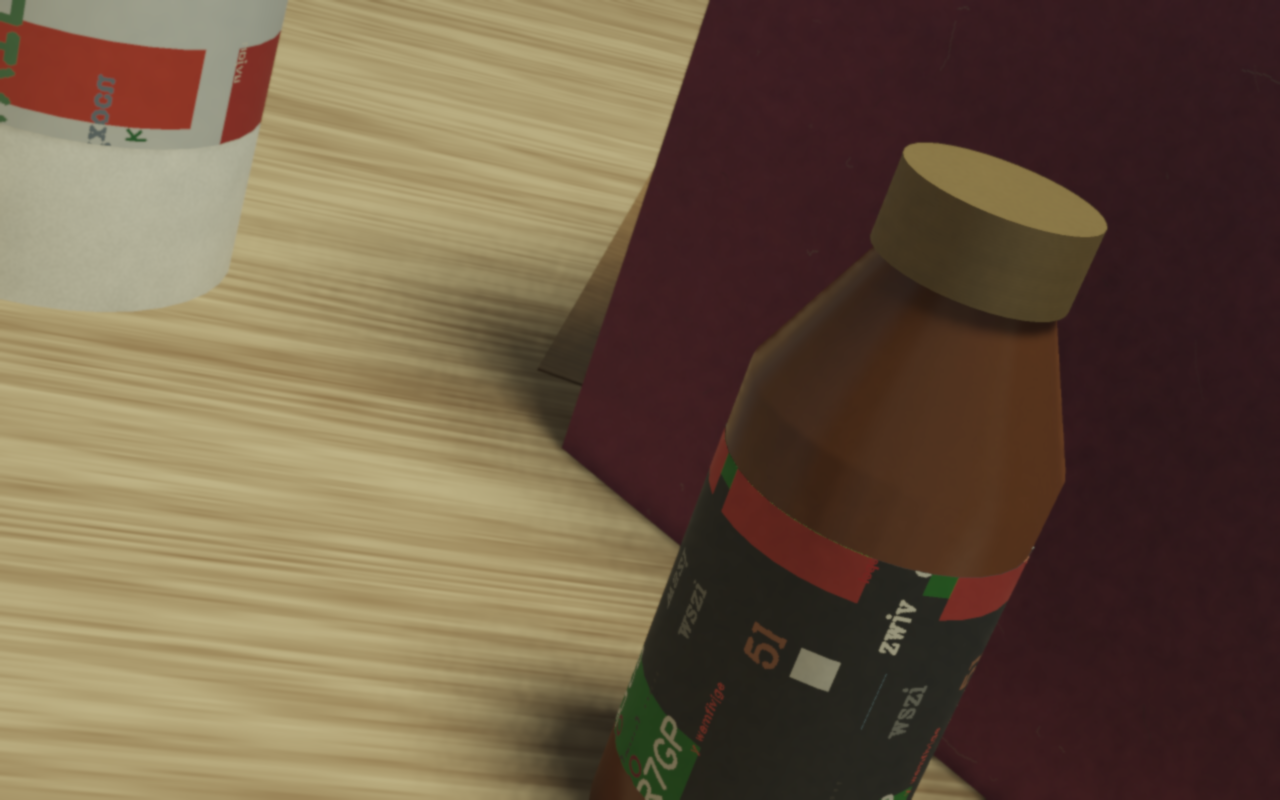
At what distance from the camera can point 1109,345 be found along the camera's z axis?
0.290m

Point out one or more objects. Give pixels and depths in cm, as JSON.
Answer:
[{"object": "bottle", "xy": [866, 504], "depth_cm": 23.2}]

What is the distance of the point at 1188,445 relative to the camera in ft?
0.926

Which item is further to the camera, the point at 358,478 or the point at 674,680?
the point at 358,478

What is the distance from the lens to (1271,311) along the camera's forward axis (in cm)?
27.0

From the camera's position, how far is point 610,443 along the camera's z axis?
1.239 ft

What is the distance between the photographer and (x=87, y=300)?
14.86 inches

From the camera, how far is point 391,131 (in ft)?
1.780

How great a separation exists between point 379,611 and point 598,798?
0.197 feet

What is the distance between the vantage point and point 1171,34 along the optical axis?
276mm

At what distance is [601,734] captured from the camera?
30.1 centimetres

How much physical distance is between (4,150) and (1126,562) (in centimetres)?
24.1

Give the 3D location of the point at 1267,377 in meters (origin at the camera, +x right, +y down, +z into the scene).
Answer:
(0.100, -0.004, 0.272)

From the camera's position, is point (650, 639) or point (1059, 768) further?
point (1059, 768)

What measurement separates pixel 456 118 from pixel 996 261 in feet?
1.223

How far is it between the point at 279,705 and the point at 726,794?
7.8 centimetres

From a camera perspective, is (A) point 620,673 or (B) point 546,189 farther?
(B) point 546,189

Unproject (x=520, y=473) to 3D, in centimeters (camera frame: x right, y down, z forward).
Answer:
(-2.6, 1.6, 37.4)
